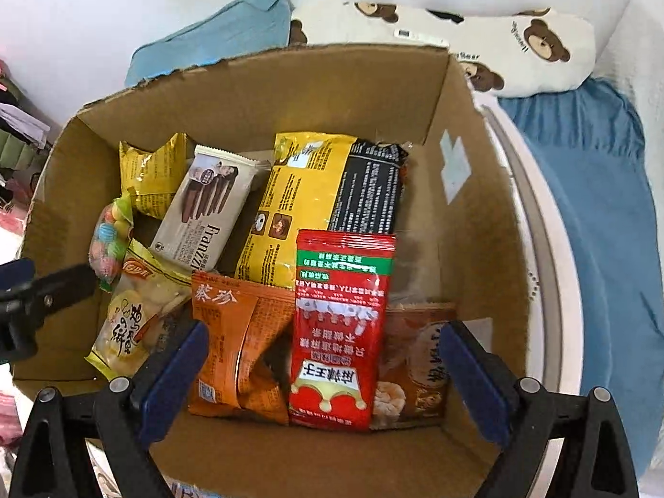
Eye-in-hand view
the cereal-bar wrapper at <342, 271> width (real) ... 5.1 cm.
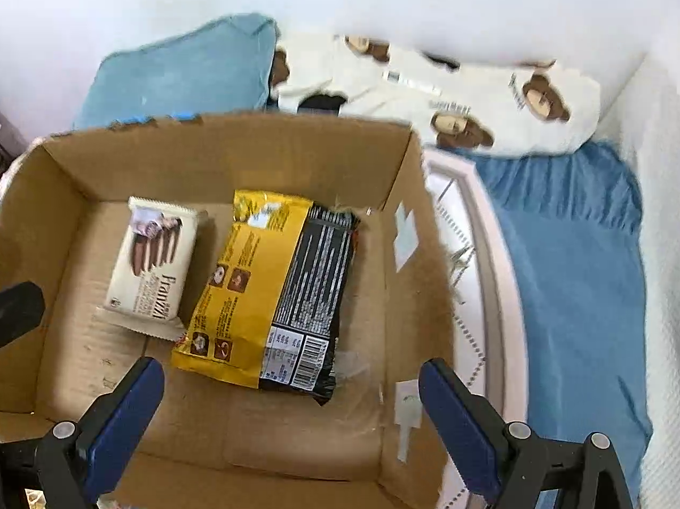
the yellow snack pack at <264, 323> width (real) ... 9.2 cm.
